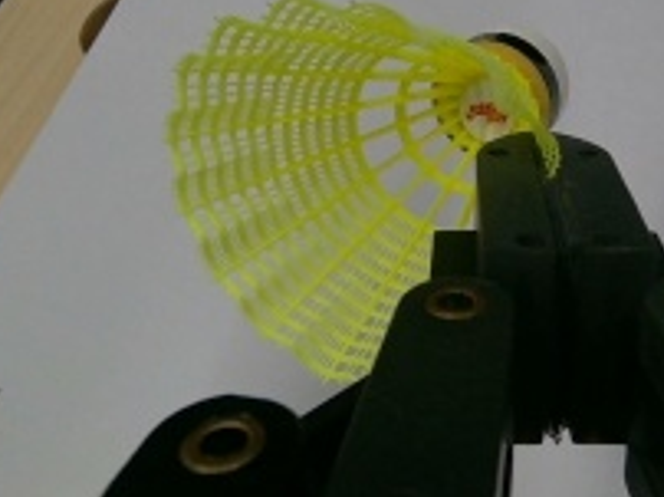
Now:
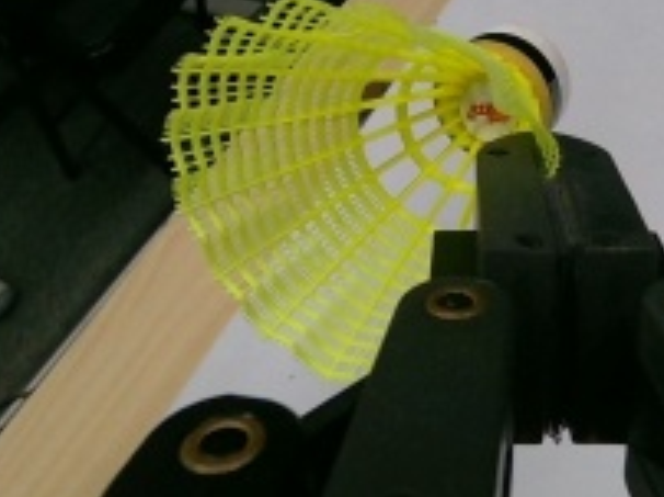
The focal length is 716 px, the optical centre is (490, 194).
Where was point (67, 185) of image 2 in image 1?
out of view
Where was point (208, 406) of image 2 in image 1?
on the gripper
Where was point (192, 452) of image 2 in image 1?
on the gripper
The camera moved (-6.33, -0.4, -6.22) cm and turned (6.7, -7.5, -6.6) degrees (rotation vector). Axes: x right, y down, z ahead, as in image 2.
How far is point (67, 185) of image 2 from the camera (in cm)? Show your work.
Same point in image 1: out of view, so can't triangulate
Depth: about 137.1 cm
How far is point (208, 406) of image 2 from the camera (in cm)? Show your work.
Same point in image 1: it moves with the camera, so can't triangulate
Depth: about 6.5 cm
